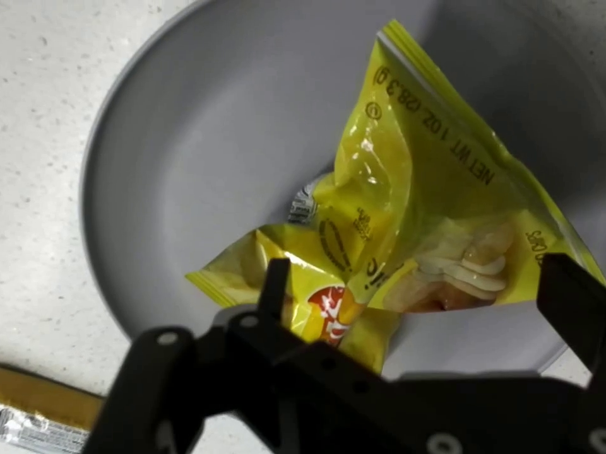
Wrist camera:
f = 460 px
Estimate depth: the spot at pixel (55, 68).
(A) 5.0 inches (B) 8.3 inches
(B)
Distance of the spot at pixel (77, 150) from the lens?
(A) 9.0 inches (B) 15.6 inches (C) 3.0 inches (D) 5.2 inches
(A)
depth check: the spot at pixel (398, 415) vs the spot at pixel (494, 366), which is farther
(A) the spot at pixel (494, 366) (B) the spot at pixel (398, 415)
(A)
